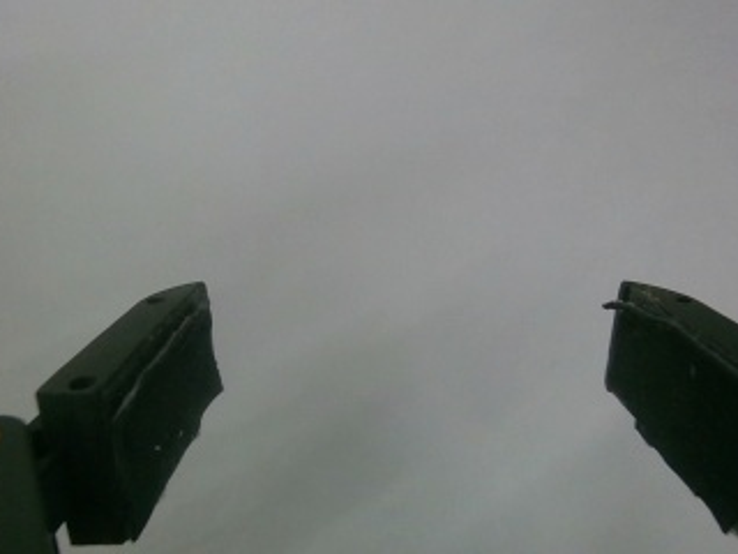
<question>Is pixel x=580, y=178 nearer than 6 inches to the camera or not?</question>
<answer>no</answer>
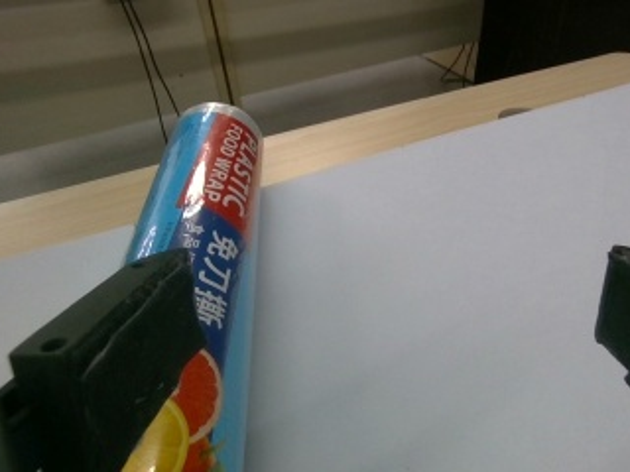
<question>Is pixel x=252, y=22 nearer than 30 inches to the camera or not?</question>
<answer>no</answer>
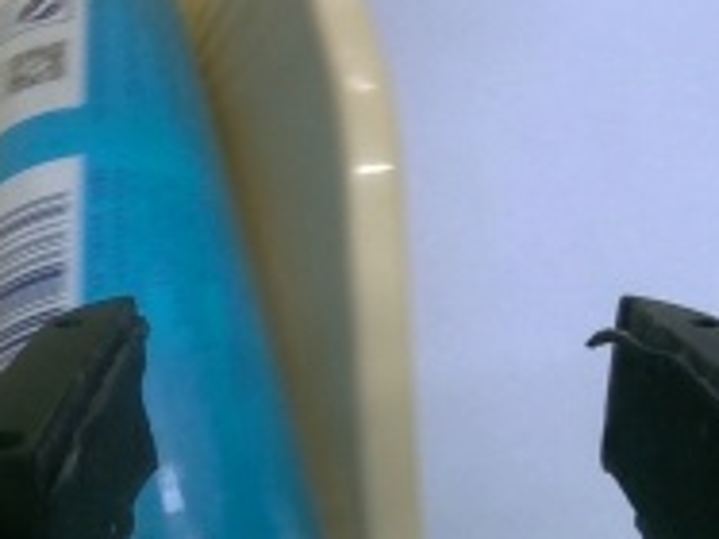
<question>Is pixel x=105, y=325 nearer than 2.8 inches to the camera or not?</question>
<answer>no</answer>
